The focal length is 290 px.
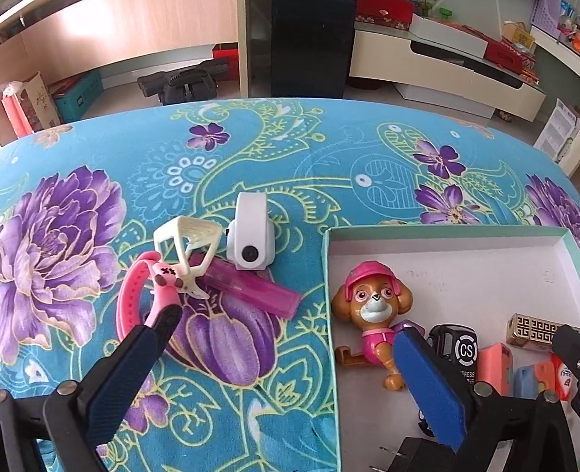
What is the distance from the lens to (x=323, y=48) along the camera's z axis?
98.1 centimetres

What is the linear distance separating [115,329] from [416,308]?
8.28 inches

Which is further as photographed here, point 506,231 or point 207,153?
point 207,153

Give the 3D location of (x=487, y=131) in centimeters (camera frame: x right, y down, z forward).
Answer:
(29.6, -15.6, 32.8)

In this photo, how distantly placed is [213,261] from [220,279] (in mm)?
14

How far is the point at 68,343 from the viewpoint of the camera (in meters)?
0.15

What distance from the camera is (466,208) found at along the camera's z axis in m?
0.24

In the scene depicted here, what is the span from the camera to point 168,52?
47.02 inches

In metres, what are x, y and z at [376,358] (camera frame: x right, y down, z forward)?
(0.048, 0.066, 0.140)

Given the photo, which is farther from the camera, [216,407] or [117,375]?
[216,407]

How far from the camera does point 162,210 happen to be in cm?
21.9

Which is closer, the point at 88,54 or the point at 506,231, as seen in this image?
the point at 506,231

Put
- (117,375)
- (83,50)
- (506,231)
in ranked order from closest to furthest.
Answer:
(117,375) → (506,231) → (83,50)

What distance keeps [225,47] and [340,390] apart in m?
1.44

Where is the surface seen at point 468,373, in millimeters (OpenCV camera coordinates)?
(105, 78, 128)

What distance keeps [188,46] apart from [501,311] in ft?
4.68

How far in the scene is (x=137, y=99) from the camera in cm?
116.3

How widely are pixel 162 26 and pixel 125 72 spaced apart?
46.9 cm

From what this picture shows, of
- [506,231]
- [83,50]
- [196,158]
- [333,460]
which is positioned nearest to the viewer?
[333,460]

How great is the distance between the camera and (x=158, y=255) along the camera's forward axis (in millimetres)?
164

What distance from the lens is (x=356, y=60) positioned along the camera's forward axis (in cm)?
104.0

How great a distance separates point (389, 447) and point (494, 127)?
1.78m

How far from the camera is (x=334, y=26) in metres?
0.89
